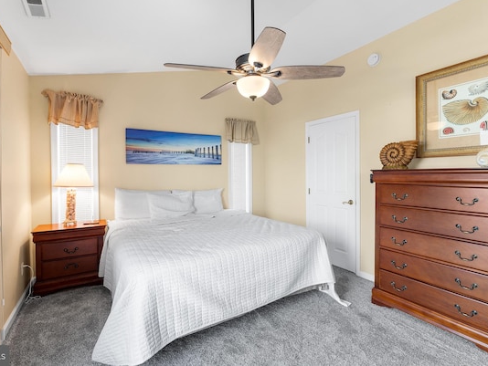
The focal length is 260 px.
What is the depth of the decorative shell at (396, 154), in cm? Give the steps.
Edges: (379, 154), (415, 154)
Actual span ≈ 34.4 cm
Apparent span = 415 - 379 = 36 px
Distance = focal length * actual span / apparent span = 260 * 34.4 / 36 = 248.4 cm
